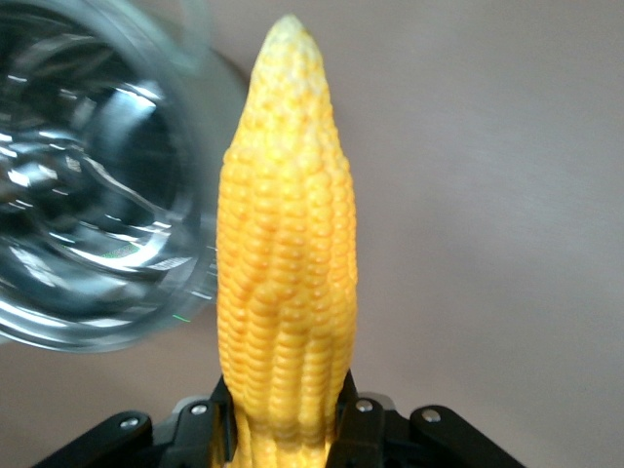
Estimate the real-world distance between pixel (307, 270) and pixel (408, 384).
(1) 177 mm
(2) 1499 mm
(3) 735 mm
(4) 360 mm
4

Pixel (408, 384) and pixel (88, 254): which of them is farther from the lens?
(1) pixel (88, 254)
(2) pixel (408, 384)
2

I need to know which of pixel (307, 223) and pixel (163, 353) is farther from the camera.
(1) pixel (163, 353)
(2) pixel (307, 223)
1

